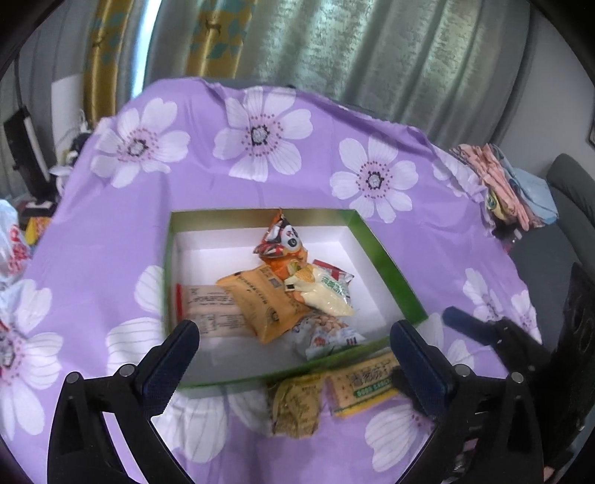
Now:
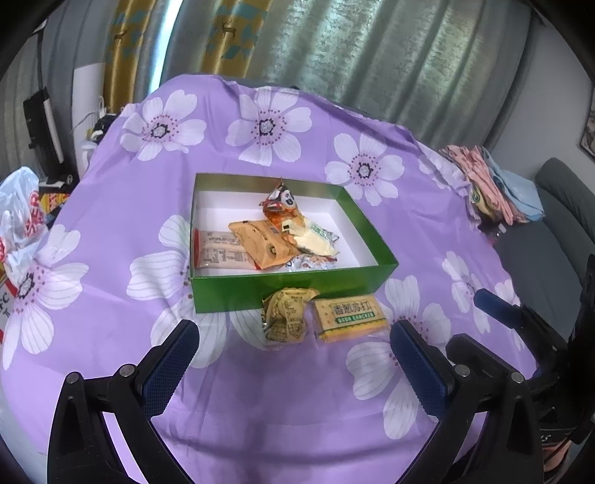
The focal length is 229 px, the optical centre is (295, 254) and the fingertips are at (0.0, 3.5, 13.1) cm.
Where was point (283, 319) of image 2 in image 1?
[294, 420]
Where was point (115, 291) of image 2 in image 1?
[95, 371]
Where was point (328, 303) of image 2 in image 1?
[345, 374]
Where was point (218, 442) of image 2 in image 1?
out of view
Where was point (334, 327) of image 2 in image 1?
[353, 403]
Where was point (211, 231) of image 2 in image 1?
[196, 286]
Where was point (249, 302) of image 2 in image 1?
[251, 384]
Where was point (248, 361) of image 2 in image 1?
[254, 451]
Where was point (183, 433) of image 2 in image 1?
out of view
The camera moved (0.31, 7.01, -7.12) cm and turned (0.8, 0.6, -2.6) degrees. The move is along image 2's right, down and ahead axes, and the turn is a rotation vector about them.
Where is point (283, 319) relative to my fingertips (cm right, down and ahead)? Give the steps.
Match in image 1: (294, 420)
Lens distortion: too large to triangulate
Depth ≈ 22.7 cm
Right of the camera ≈ -1.2 cm
Down from the camera ≈ 6.6 cm
Offset = (right, down, depth) − fingertips = (-1.2, 6.6, 22.7) − (0.0, 3.5, 13.1) = (-1.2, 3.1, 9.6) cm
Is that point where the fingertips would close? no
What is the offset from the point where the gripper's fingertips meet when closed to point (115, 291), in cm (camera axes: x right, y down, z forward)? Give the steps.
Match in image 1: (95, 371)
Lens distortion: too large to triangulate
Depth ≈ 21.3 cm
Right of the camera ≈ -21.9 cm
Down from the camera ≈ 4.5 cm
Offset = (right, down, depth) − fingertips = (-21.9, 4.5, 21.3) − (0.0, 3.5, 13.1) = (-21.9, 1.0, 8.2) cm
Is that point where the fingertips would close? no
